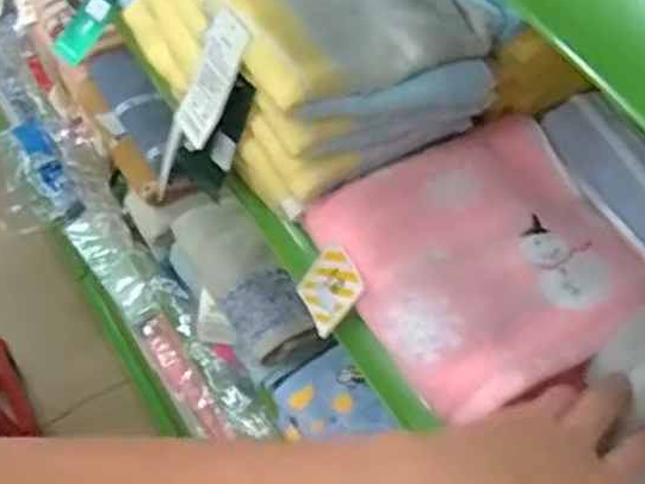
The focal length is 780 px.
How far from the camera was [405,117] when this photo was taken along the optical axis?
51.3cm

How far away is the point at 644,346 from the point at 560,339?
0.049 metres

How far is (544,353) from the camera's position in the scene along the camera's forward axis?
471mm

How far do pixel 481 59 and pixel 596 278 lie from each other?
0.533ft

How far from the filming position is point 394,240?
0.504 metres

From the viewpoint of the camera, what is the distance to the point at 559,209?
549 mm

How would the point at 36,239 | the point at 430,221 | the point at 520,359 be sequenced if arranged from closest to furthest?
1. the point at 520,359
2. the point at 430,221
3. the point at 36,239

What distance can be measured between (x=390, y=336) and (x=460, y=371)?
0.153ft

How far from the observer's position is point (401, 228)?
20.06 inches

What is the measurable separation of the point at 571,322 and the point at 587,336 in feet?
0.041

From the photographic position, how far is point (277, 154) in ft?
1.636

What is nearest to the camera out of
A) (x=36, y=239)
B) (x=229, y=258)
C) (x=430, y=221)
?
(x=430, y=221)

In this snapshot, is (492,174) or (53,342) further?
(53,342)

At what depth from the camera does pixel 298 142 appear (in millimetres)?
474

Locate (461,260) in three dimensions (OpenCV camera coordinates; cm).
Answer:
(8.9, 1.2, 50.7)

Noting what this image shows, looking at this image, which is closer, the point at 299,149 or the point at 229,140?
the point at 299,149

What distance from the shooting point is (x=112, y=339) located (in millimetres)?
1723

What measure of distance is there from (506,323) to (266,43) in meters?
0.223

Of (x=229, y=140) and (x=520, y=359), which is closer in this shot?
(x=520, y=359)

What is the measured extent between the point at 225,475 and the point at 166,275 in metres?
0.907

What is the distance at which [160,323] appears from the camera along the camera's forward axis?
149.1 centimetres

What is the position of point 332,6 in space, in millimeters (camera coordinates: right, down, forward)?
(6, -151, 508)

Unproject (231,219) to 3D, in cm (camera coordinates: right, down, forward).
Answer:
(-9.5, -2.3, 81.9)
